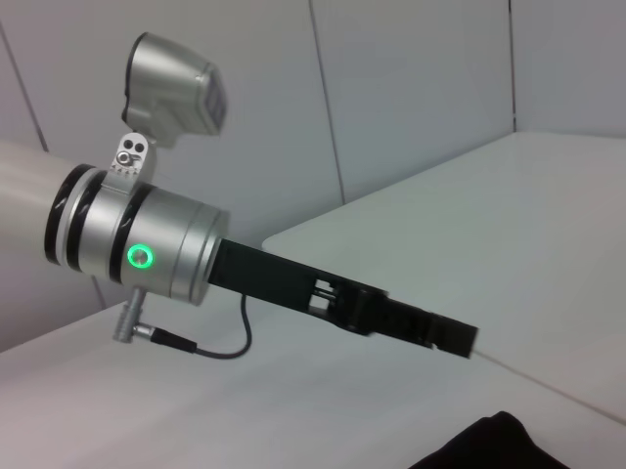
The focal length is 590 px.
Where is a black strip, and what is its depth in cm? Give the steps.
Location: (90, 192)
Endpoints: (70, 267), (93, 177)
Span in the image = sqrt((93 - 70)^2 + (267 - 177)^2) = 93 px
Physical span: about 4.9 cm
Depth = focal length * physical span / span in the image = 590 * 4.9 / 93 = 31.1 cm
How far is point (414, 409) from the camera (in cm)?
47.0
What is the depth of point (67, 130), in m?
0.745
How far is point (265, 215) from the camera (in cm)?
91.1
